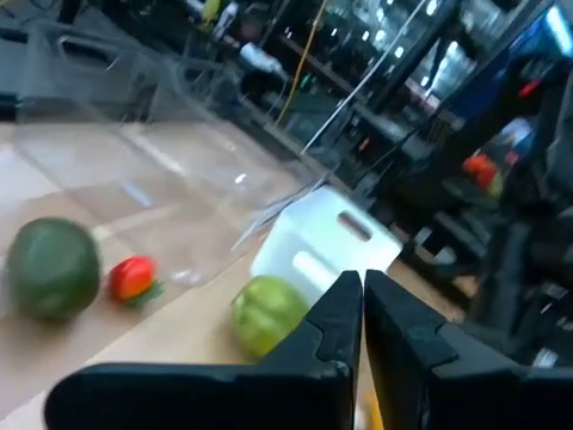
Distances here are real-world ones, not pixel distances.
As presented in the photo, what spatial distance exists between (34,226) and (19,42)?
3038 mm

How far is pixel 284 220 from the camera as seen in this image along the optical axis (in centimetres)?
38.1

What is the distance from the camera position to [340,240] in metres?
0.506

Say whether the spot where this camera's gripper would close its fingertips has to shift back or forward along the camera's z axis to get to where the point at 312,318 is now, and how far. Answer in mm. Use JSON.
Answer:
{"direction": "back", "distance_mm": 33}

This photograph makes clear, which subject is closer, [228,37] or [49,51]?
[49,51]

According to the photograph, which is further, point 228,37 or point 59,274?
point 228,37

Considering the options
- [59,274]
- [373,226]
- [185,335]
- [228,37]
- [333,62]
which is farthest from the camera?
[333,62]

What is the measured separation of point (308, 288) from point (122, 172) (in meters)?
0.235

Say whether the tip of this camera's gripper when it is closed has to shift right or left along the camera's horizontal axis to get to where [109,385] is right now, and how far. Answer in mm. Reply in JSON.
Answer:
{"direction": "left", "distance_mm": 34}

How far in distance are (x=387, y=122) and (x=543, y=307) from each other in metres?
0.978

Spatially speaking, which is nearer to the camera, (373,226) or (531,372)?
(531,372)

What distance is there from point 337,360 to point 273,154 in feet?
2.426

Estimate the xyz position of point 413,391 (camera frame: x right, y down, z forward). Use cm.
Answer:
(2.2, 3.1, 6.6)

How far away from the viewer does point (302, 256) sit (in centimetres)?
37.8

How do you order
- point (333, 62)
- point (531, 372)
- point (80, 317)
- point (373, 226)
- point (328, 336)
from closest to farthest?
point (531, 372) → point (328, 336) → point (80, 317) → point (373, 226) → point (333, 62)

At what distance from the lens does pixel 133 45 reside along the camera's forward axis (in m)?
0.447

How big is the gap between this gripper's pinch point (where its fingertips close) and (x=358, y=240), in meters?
0.412

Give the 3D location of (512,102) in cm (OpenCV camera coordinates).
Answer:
(33.1, -16.5, 54.1)

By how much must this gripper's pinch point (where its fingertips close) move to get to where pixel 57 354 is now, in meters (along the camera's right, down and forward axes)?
(-0.155, 0.063, 0.132)

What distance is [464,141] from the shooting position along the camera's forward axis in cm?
61.5

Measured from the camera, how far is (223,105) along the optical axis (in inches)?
28.27

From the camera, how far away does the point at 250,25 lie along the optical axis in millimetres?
2156

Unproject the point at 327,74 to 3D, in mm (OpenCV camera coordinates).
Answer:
(325, -1092, 3005)

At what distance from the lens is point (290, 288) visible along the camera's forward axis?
1.105 ft

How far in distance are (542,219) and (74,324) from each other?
1.277 ft

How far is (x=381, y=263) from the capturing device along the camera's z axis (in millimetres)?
491

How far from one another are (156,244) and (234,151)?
334 millimetres
